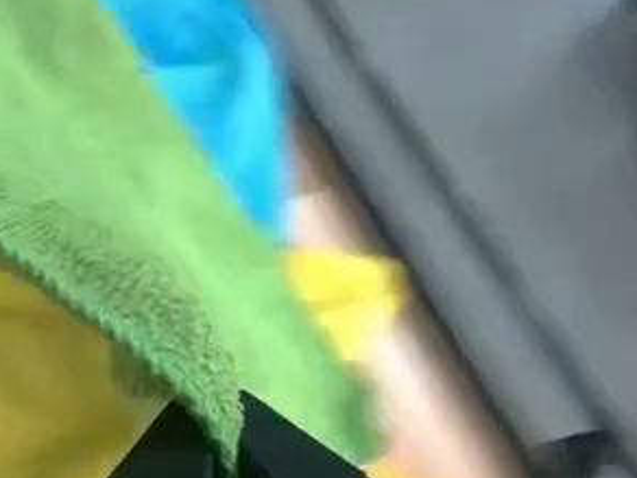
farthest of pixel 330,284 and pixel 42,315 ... pixel 330,284
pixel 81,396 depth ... 36.6 cm
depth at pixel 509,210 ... 215.1 cm
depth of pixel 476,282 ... 194.8 cm
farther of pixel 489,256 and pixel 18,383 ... pixel 489,256
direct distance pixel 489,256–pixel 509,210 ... 19.8 cm
